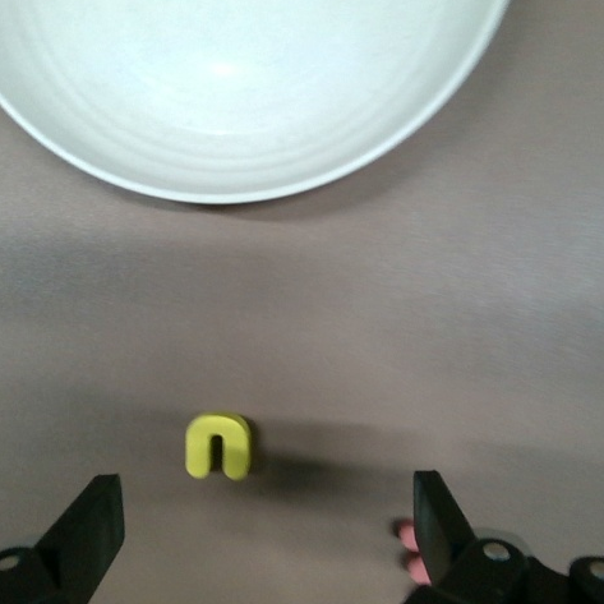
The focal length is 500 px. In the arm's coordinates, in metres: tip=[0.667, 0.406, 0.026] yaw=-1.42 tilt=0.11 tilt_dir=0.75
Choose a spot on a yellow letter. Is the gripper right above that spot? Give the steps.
Yellow letter: pixel (229, 425)
Going straight down, the gripper lands at: (278, 447)
Error right in the image ~ -0.018 m
Error up in the image ~ 0.011 m
Image right, in the arm's axes = (cos(yaw), sin(yaw)) = (cos(-1.42), sin(-1.42)) = (0.150, -0.989)
Image up, in the arm's axes = (-sin(yaw), cos(yaw)) = (0.989, 0.150)
Move = error right * image right + error up * image up = -0.018 * (0.150, -0.989) + 0.011 * (0.989, 0.150) = (0.008, 0.019) m
New position = tip + move = (0.667, 0.406) + (0.008, 0.019) = (0.675, 0.425) m
Length of the move = sqrt(0.008**2 + 0.019**2) = 0.021 m
Lined up (within 0.02 m)? 0.021 >= 0.02, so no
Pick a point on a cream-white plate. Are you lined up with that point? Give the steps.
Cream-white plate: pixel (189, 96)
Going straight down, the gripper lands at: (278, 447)
Error right in the image ~ -0.031 m
Error up in the image ~ 0.136 m
Image right, in the arm's axes = (cos(yaw), sin(yaw)) = (cos(-1.42), sin(-1.42)) = (0.150, -0.989)
Image up, in the arm's axes = (-sin(yaw), cos(yaw)) = (0.989, 0.150)
Move = error right * image right + error up * image up = -0.031 * (0.150, -0.989) + 0.136 * (0.989, 0.150) = (0.130, 0.051) m
New position = tip + move = (0.667, 0.406) + (0.130, 0.051) = (0.797, 0.457) m
Length of the move = sqrt(0.130**2 + 0.051**2) = 0.140 m
Lined up (within 0.02 m)? 0.140 >= 0.02, so no
